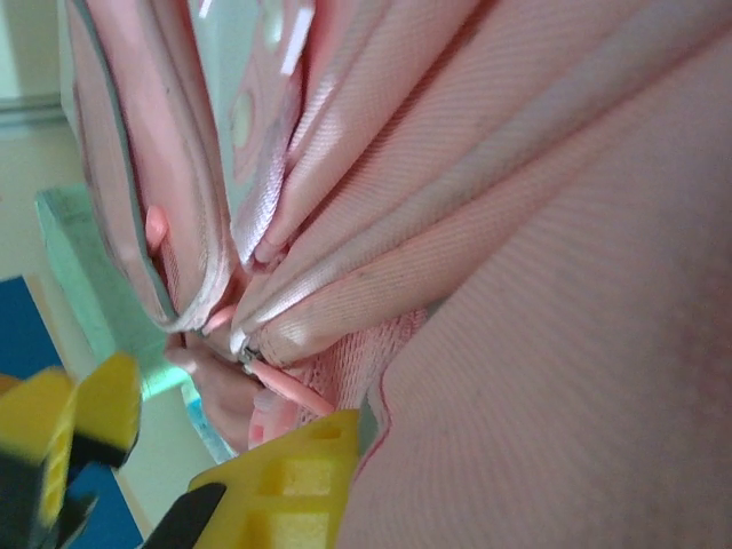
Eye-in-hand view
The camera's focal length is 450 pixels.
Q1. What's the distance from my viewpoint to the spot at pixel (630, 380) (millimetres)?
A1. 43 mm

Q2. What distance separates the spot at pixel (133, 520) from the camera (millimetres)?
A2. 611 mm

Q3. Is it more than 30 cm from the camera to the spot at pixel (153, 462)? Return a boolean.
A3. true

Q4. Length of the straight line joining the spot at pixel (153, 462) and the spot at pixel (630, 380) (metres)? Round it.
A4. 0.73 m

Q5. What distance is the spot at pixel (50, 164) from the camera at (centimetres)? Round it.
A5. 68 cm

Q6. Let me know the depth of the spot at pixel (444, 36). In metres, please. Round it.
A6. 0.07 m

